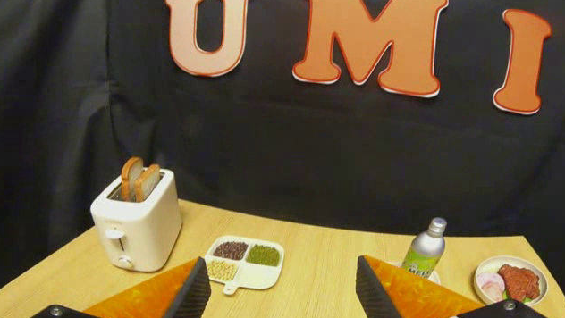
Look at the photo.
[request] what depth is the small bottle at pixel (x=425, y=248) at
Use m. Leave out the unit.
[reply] 0.416
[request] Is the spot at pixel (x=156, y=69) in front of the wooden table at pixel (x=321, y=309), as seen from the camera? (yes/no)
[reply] no
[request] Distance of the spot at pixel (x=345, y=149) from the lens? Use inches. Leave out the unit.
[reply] 29.0
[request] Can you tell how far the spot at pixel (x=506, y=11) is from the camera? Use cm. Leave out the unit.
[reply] 45.8
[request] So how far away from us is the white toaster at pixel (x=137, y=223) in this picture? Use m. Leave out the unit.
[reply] 0.441
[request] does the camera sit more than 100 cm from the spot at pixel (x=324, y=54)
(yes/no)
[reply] no
